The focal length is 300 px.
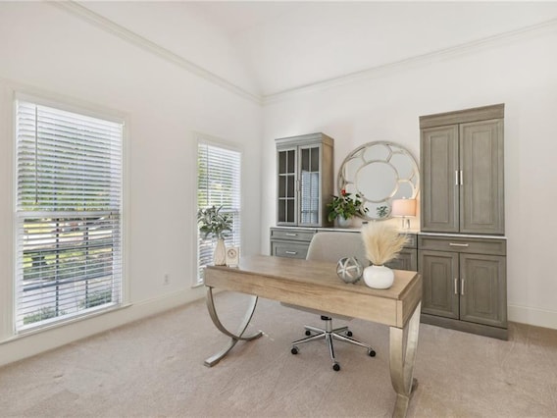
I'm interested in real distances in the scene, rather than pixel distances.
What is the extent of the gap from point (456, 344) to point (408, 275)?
1.24 metres

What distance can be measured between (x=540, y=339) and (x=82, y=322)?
4233mm

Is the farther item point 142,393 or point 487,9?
point 487,9

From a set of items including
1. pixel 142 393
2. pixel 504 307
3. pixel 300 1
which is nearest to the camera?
pixel 142 393

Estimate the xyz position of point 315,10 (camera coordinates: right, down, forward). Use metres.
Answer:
(0.43, -2.34, 3.53)

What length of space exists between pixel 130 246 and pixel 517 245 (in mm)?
4093

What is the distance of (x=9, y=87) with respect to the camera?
2.26 metres

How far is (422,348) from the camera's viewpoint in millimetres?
2581

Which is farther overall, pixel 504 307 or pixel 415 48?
pixel 415 48

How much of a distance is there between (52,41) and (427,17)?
12.2 feet

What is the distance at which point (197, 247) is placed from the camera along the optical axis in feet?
12.6

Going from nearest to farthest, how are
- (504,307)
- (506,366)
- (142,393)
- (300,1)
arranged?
(142,393) < (506,366) < (504,307) < (300,1)

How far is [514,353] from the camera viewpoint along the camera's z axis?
250cm

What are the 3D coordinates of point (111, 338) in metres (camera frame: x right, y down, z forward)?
(-1.55, 1.19, 2.73)

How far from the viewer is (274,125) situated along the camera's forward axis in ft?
16.0

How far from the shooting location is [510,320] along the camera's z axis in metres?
3.23

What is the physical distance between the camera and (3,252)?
2.24 meters

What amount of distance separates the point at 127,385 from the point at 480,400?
7.53 feet

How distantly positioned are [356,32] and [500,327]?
139 inches

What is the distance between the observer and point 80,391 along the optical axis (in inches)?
77.1

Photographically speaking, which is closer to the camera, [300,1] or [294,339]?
[294,339]

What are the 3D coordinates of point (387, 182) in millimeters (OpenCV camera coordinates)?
(1407, -347, 3861)

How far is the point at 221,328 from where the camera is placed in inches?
95.6
